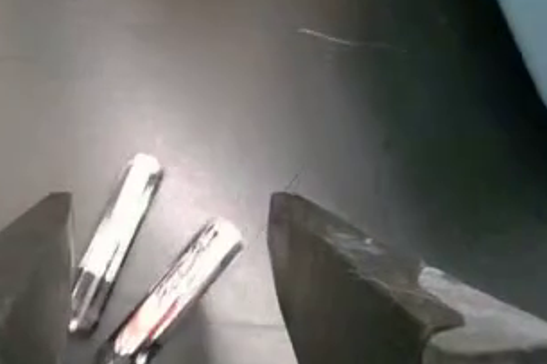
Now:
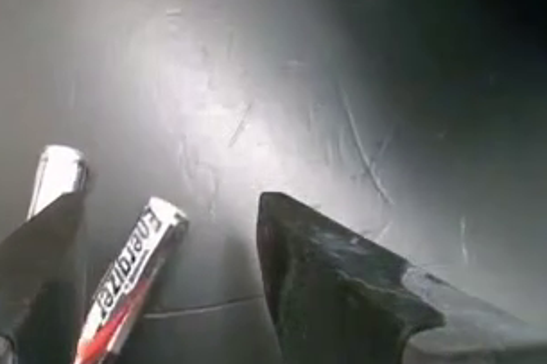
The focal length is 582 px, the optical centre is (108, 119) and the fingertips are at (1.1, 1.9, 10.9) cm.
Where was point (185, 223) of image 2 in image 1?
[240, 245]
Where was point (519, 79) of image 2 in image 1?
[527, 201]
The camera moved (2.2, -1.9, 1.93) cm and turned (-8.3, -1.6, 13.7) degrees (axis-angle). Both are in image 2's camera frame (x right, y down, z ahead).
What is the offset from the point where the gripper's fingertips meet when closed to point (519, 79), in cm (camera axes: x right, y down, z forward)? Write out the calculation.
In image 1: (527, 201)
Lens distortion: small
Corrected for the turn = (527, 201) rotated by (8.3, 1.6, -13.7) degrees = (551, 12)
Shift in y = 12 - 79 = -67 px
Pixels from centre = 12 - 119 = -107 px
Depth = (focal length · move down - pixels from centre · move ahead) / shift = (582 · (-1.9) - (-107) · 1.93) / (-67) = (-1105.8 - (-206.51)) / (-67) = -899.29 / (-67) = 13.4 cm
Right of the camera ≈ 9.6 cm
Down from the camera ≈ -0.9 cm
From the fingertips = (right, down, depth) - fingertips = (9.6, -0.9, 13.4) - (1.1, 1.9, 10.9) = (8.5, -2.8, 2.5) cm
Between the fingers? no
